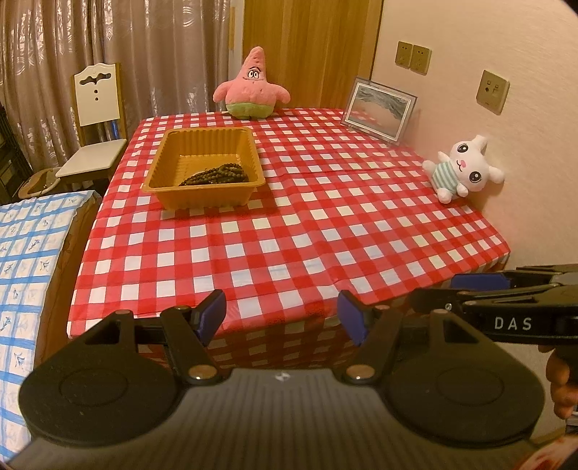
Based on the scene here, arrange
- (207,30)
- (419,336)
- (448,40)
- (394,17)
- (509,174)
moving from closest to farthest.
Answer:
(419,336), (509,174), (448,40), (394,17), (207,30)

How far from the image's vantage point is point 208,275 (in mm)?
376

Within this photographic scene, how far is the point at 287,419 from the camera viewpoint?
4.4 cm

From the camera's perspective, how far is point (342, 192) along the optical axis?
0.56m

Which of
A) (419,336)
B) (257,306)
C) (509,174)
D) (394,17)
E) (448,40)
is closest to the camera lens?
(419,336)

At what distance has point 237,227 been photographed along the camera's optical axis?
0.46 metres

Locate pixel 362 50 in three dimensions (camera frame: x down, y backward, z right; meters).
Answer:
(-0.687, -0.834, 0.307)

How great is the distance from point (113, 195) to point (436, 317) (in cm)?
59.3

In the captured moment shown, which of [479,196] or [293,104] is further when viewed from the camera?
[293,104]

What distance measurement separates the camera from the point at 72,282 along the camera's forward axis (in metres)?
0.75

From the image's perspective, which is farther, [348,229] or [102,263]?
[348,229]

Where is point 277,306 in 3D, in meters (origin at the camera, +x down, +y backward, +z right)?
(0.100, -0.343, -0.007)

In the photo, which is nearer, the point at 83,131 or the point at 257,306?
the point at 257,306

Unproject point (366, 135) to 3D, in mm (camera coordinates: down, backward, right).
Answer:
(-307, -818, 275)

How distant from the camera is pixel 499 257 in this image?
442mm

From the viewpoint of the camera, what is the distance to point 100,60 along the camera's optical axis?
1148mm

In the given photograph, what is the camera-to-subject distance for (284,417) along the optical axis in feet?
0.15

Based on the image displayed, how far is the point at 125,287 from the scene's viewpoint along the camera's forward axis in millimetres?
339

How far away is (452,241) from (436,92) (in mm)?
470

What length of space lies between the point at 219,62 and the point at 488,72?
1510mm

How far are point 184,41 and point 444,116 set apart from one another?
152.6 cm

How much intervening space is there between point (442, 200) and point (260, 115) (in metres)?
0.61

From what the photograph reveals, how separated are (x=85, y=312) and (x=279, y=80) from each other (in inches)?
35.82
